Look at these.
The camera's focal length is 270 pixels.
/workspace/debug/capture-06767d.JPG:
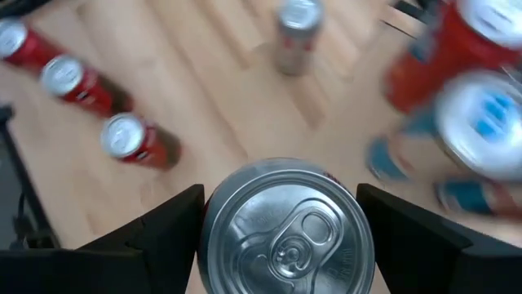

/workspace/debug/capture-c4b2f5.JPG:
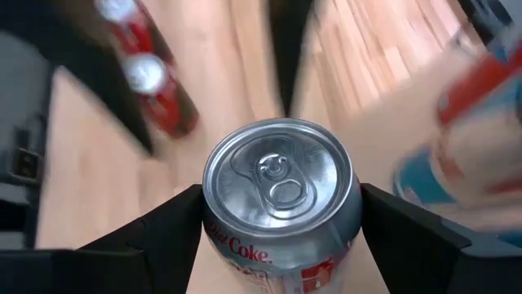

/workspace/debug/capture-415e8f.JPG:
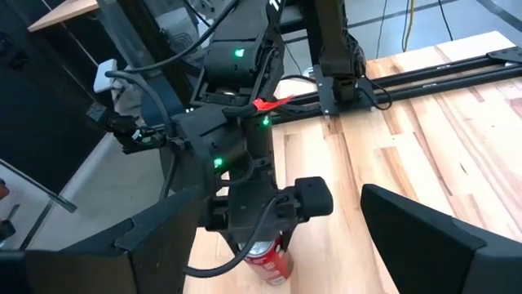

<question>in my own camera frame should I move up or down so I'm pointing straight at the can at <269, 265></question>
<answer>down</answer>
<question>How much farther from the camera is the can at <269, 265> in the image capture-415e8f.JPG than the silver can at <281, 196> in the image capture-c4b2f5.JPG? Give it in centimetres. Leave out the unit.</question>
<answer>27.9</answer>
